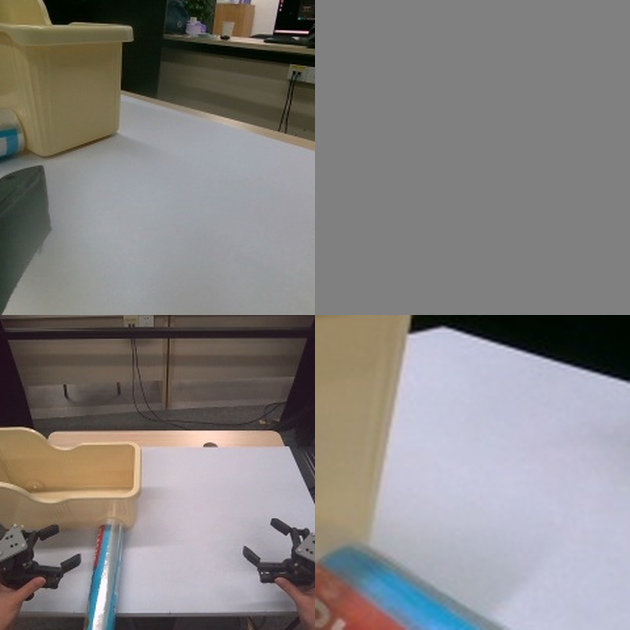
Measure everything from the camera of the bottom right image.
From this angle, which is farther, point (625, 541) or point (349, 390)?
point (625, 541)

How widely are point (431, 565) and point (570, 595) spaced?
0.071 m

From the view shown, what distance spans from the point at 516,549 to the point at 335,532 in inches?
5.31

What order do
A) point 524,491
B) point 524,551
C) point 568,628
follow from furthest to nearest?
point 524,491, point 524,551, point 568,628

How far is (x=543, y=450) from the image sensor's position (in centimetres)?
46.8

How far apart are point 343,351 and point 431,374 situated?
386 mm

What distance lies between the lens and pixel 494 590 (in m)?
0.294

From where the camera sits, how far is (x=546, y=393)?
23.40 inches

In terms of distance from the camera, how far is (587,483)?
0.430 meters

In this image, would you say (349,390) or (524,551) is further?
(524,551)

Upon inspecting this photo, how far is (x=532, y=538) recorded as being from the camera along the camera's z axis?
34.8cm

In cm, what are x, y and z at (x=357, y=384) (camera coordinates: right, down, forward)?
(-4.1, -3.1, 21.2)

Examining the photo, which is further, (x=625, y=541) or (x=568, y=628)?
(x=625, y=541)

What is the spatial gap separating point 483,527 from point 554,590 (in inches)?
2.35

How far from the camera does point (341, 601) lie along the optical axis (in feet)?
0.609

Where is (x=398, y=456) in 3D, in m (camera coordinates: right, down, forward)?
(-0.051, -0.011, 0.406)

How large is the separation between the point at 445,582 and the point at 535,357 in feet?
1.503

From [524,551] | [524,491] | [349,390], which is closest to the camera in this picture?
[349,390]

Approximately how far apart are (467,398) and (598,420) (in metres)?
0.115

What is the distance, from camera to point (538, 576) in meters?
0.313

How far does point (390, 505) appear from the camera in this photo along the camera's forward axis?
0.344m

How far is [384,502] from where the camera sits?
34.7cm

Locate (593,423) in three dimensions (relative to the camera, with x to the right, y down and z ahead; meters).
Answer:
(0.100, -0.041, 0.545)
